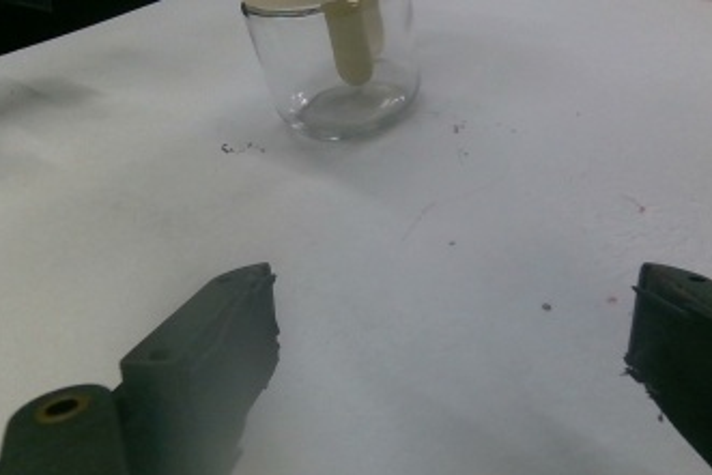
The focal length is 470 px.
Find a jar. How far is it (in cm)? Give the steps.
Position in the image: (330, 69)
Edges: (263, 70), (418, 70)
Apparent size = 418 − 263 = 155 px
Physical size ≈ 8.1 cm
Depth = focal length × physical size / apparent size = 470 × 8.1 / 155 = 24.6 cm
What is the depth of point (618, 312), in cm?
15.3
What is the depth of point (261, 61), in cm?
24.0
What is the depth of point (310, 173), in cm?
23.5
